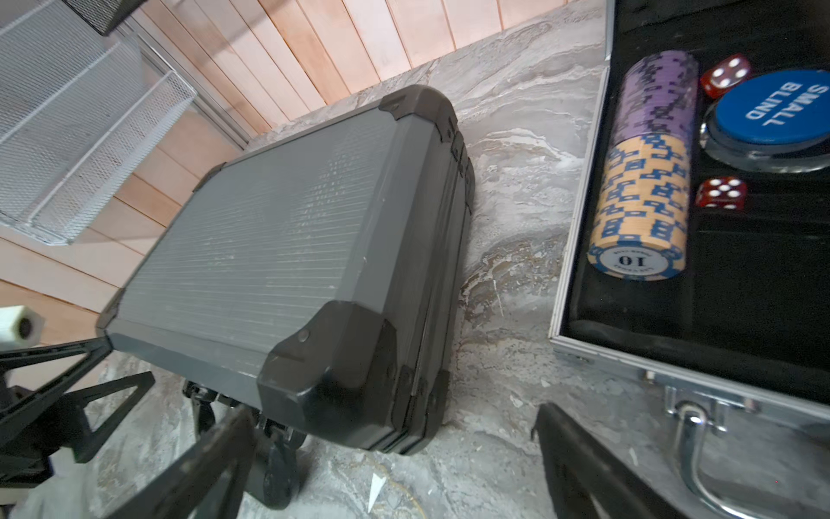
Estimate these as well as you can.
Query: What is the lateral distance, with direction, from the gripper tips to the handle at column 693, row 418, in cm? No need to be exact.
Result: right 12
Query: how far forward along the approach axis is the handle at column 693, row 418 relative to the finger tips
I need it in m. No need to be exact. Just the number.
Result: 0.02
